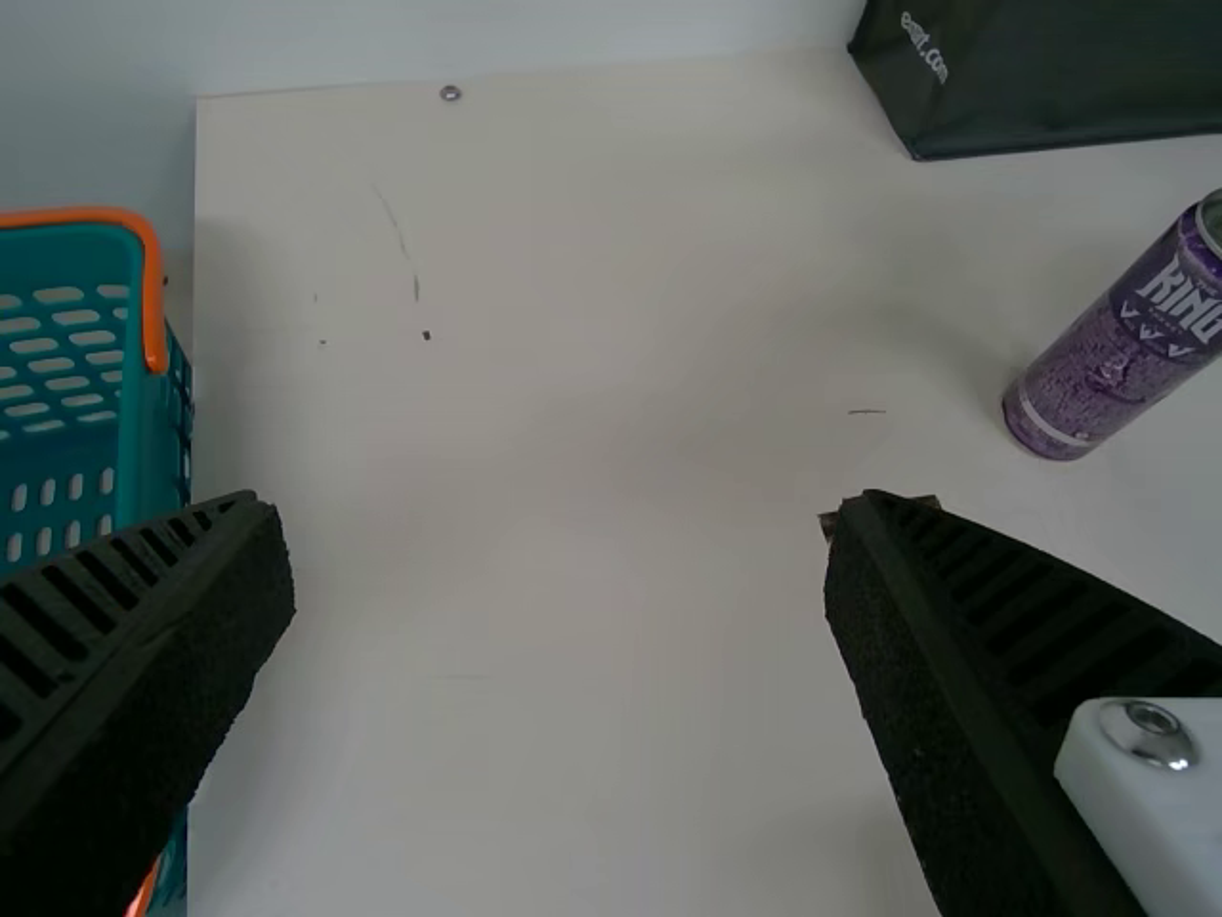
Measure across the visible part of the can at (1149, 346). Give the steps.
Physical size ≈ 5.3 cm
Edge pixels: (1100, 296), (1183, 381)
Apparent size = √((1183 − 1100)² + (381 − 296)²) = 119 px
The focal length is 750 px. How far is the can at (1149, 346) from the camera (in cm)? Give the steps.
Depth = focal length × physical size / apparent size = 750 × 5.3 / 119 = 33.4 cm
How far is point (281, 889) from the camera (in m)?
0.298
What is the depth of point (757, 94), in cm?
54.6
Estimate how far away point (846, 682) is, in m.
0.354
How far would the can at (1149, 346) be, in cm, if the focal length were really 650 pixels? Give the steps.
Depth = focal length × physical size / apparent size = 650 × 5.3 / 119 = 28.9 cm
